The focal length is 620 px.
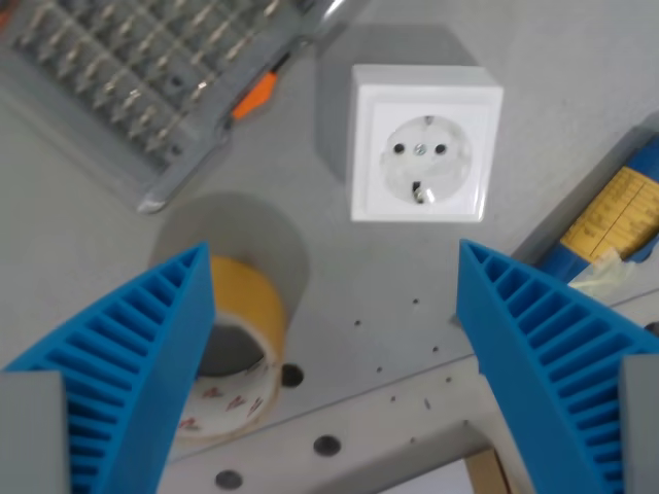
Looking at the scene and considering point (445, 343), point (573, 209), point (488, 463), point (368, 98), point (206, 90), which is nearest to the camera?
point (368, 98)

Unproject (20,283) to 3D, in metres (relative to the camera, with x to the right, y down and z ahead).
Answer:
(-0.172, 0.017, 0.346)

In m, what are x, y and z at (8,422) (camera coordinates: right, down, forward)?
(-0.045, 0.023, 0.087)

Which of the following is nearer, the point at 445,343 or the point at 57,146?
the point at 57,146

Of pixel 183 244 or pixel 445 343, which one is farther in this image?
pixel 445 343

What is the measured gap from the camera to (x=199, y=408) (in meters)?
0.351

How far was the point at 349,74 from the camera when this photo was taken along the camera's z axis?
0.303m

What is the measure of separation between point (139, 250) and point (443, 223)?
166mm

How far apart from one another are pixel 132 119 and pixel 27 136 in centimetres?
5.8

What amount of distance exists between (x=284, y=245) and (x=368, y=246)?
1.82 inches

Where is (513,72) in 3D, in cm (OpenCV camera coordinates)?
(8.8, -8.8, 30.5)

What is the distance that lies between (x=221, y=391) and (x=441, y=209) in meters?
0.173

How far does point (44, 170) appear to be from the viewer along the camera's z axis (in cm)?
31.7

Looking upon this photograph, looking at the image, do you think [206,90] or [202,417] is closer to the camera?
[206,90]

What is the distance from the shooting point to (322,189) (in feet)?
1.076

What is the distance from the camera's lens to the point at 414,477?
42.1cm

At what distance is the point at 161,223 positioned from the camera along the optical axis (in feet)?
1.092

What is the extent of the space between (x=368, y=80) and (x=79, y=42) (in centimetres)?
13.0

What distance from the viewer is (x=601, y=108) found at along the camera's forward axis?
315 mm

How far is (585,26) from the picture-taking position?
0.297 meters

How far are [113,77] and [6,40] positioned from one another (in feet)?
0.157

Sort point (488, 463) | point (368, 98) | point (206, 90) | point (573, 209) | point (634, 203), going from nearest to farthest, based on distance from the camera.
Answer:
point (368, 98) → point (206, 90) → point (634, 203) → point (573, 209) → point (488, 463)

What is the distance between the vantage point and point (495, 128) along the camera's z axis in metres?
0.268
